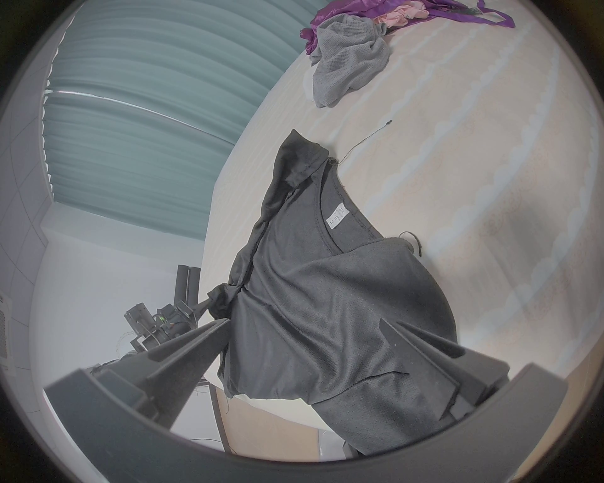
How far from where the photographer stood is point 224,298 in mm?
387

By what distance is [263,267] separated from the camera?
29.7 centimetres

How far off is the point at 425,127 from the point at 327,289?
0.712 ft

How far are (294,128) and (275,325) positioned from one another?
0.431m

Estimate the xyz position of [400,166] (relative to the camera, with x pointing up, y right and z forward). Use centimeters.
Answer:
(8.0, 10.7, 14.8)

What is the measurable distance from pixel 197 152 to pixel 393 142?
1798mm

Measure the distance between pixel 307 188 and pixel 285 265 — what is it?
4.94 inches

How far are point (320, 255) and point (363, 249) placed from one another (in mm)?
61

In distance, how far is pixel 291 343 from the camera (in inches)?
8.04

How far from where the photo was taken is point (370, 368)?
119 millimetres

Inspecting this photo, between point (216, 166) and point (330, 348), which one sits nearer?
point (330, 348)

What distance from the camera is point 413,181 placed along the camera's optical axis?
135mm

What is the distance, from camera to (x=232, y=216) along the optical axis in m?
0.567

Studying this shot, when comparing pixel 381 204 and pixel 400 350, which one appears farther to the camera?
pixel 381 204

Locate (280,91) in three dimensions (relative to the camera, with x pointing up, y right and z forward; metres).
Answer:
(0.721, -0.101, 0.608)

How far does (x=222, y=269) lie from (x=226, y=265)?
0.050 metres

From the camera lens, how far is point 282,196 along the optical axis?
0.994 feet

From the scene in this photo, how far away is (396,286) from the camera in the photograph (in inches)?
4.87

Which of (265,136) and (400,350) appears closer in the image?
(400,350)

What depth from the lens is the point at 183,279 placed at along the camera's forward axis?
1.903 m

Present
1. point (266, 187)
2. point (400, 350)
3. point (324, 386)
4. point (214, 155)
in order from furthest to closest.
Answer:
point (214, 155) > point (266, 187) > point (324, 386) > point (400, 350)

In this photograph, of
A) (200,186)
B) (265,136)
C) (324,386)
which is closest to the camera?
(324,386)

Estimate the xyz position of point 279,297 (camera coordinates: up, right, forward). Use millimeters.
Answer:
(-88, -33, 244)
